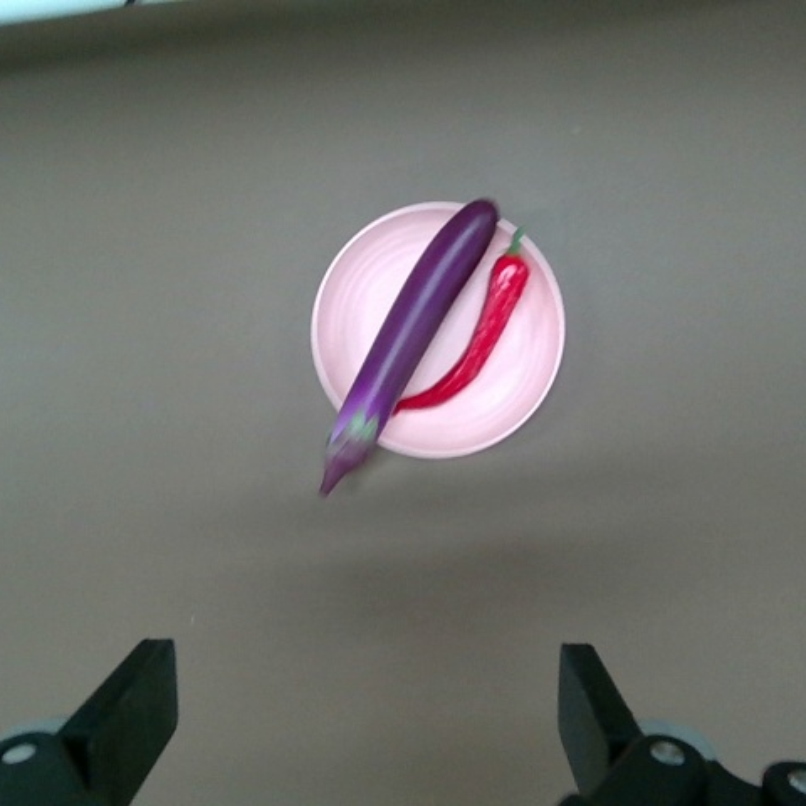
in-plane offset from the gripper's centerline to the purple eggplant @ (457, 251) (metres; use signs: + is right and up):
0.04, 0.15
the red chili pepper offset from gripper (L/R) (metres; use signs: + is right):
0.08
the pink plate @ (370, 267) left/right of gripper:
left
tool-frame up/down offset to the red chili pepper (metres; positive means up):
0.13
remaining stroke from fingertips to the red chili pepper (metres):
0.34
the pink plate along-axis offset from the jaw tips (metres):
0.37
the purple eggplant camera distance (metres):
0.47
